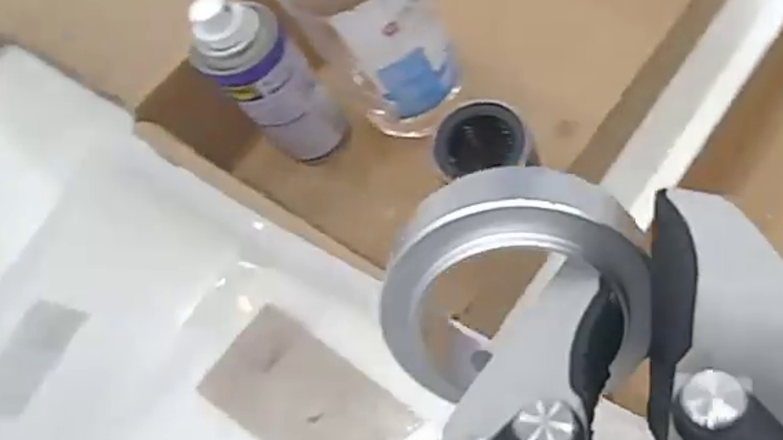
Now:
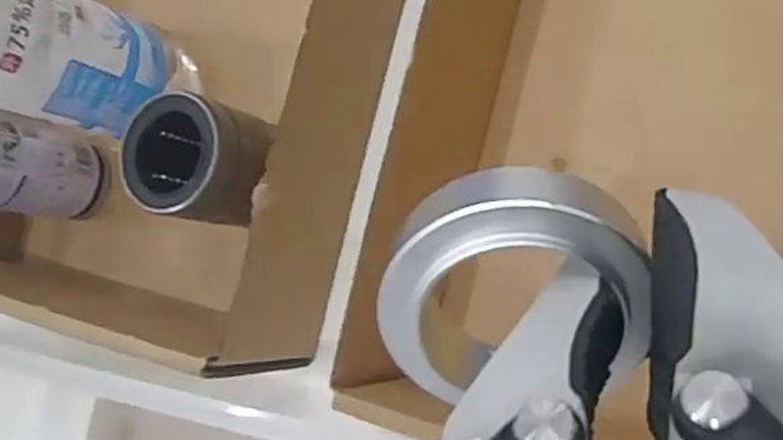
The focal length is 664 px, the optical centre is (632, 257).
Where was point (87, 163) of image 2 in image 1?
[340, 123]
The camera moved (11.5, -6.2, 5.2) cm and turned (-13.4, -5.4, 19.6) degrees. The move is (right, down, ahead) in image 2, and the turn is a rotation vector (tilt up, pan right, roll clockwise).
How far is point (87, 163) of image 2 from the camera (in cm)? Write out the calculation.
In image 1: (340, 123)
Lens distortion: too large to triangulate
Estimated depth ≈ 33.3 cm
